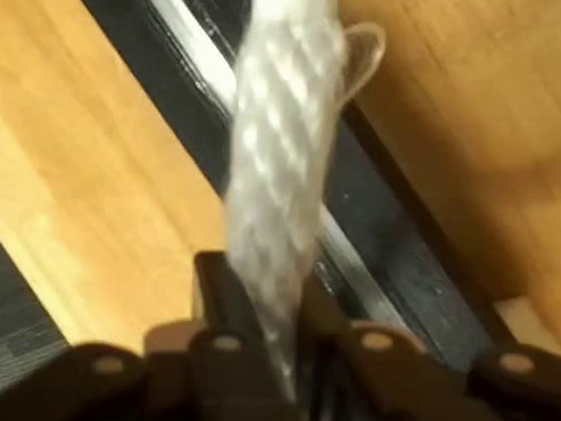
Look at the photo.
What's the straight distance from the point at 456,124 over to the point at 552,79? Measure in mm.
38 millimeters.
Give an estimate of the distance between the point at 360,352 and the point at 180,135. Measure in mm.
212 millimeters.
Find the depth of the point at 97,107. Measure in mm.
422 millimeters.
How much larger is the depth of the point at 534,133 than that of the point at 279,130? Measure in mm.
183 millimeters.
Work out how far the point at 552,79 is from the camera's viewpoint. Measure in mm.
320 millimeters.
How far off is the point at 360,352 from whoever took this picture? Measure in mm.
130 millimeters.
i need the depth for the point at 456,124
Measure in mm.
343 millimeters.
What is the direct line distance between the point at 534,133 and the point at 97,107? Measure in mm.
206 millimeters.
